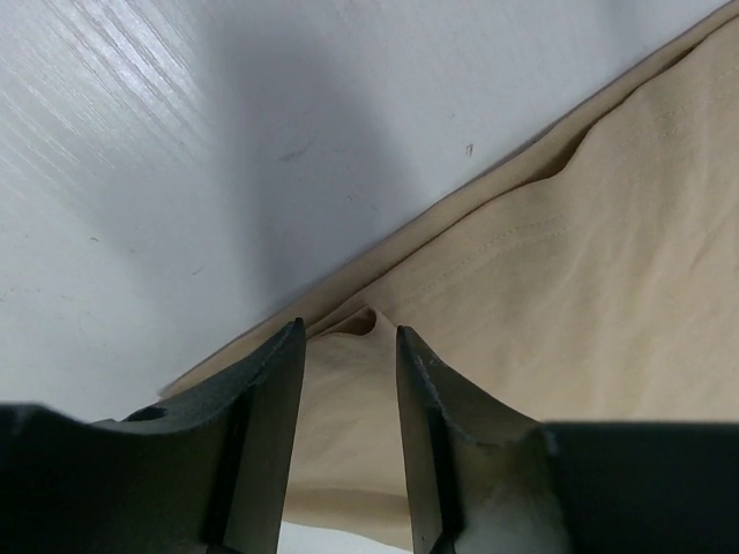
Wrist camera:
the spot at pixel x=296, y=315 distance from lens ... 162 mm
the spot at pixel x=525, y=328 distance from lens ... 188 mm
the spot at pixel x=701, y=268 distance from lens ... 186 mm
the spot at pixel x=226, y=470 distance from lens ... 71 mm
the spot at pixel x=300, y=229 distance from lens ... 142 mm
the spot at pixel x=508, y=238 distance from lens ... 157 mm
